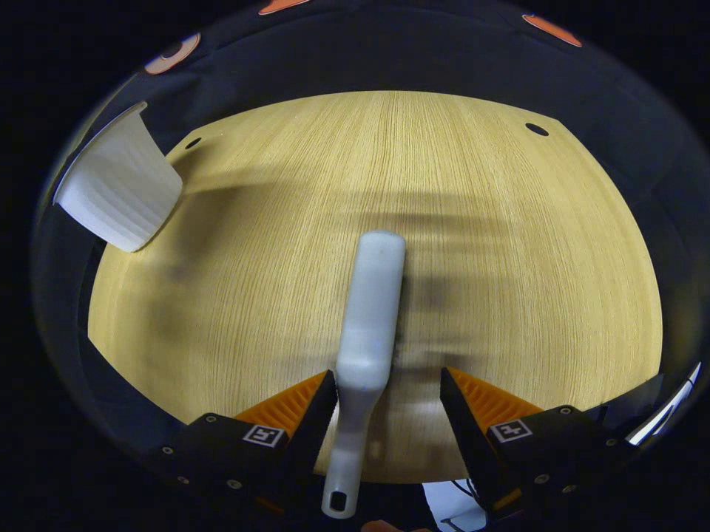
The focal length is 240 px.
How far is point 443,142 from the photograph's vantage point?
271 mm

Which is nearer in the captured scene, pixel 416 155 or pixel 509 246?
pixel 509 246

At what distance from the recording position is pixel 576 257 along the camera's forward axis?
17.1cm

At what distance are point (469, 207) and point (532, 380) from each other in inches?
7.77

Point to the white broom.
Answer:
[367, 325]

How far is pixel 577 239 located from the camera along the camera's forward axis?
0.591 ft

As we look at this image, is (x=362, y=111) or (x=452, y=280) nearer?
(x=452, y=280)

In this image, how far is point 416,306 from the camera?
0.587 ft

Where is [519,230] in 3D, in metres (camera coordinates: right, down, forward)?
(0.165, -0.042, 0.195)

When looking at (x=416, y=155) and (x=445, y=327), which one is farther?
(x=416, y=155)

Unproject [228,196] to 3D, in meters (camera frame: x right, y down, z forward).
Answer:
(-0.173, -0.106, 0.274)

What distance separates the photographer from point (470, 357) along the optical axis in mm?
153

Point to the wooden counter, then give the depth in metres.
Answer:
[497,258], 0.186 metres

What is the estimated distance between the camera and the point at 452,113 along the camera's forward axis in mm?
320

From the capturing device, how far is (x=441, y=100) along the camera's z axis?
0.355 metres

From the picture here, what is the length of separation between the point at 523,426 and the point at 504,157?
1.136ft

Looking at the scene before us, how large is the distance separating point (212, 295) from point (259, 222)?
10.0cm

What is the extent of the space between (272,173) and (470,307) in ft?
0.949

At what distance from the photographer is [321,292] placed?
193 millimetres
